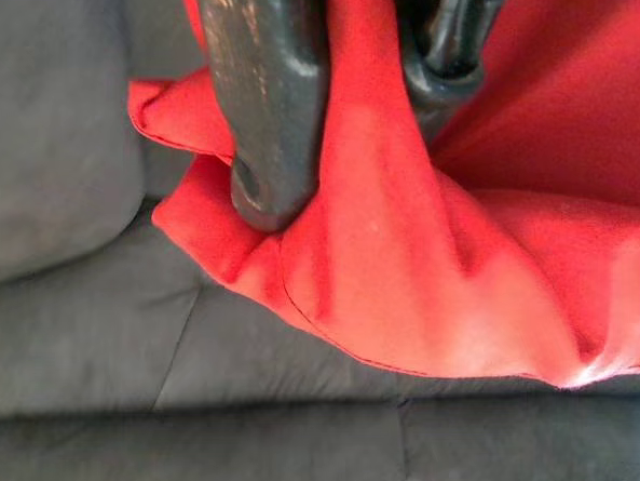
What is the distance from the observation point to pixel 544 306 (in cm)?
7.8

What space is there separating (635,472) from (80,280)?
3.442 feet

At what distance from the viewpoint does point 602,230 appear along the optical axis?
86 mm

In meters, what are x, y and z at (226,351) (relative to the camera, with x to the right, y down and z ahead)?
(-0.147, 0.174, 0.668)

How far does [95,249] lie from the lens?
2.029ft

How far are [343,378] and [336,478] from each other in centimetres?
15.1

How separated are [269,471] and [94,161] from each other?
494 millimetres

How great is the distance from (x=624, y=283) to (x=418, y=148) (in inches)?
2.26

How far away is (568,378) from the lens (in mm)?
91

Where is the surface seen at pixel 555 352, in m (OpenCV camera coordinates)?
(0.045, 0.021, 0.082)

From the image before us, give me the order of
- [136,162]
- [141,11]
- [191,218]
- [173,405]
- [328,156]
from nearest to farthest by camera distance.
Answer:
[328,156] < [191,218] < [141,11] < [136,162] < [173,405]

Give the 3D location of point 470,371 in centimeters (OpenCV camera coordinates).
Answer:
(2.9, 2.5, 8.2)

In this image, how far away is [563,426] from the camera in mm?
826

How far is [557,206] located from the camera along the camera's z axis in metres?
0.091

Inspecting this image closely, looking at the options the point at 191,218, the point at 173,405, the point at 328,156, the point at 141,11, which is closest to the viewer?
the point at 328,156

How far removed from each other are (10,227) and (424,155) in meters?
0.569

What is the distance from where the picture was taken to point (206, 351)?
0.659m

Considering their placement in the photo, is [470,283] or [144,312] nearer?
[470,283]

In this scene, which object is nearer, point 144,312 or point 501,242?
point 501,242

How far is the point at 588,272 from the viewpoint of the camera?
0.086 m

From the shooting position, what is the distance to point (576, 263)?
3.39 inches

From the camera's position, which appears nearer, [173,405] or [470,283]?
[470,283]

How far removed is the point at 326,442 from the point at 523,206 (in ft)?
2.241
